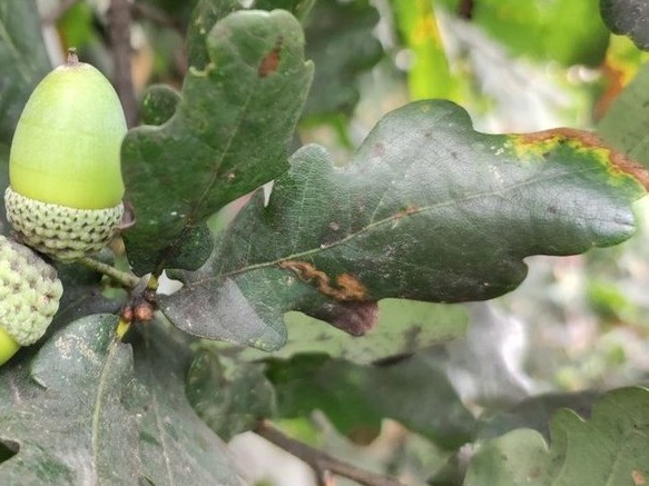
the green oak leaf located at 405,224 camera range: 0.175 m
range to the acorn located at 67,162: 0.171 m
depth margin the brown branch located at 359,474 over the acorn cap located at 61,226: 0.049 m
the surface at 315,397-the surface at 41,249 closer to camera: the surface at 41,249
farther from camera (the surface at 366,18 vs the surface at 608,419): the surface at 366,18
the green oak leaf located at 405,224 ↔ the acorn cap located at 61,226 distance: 0.049 m
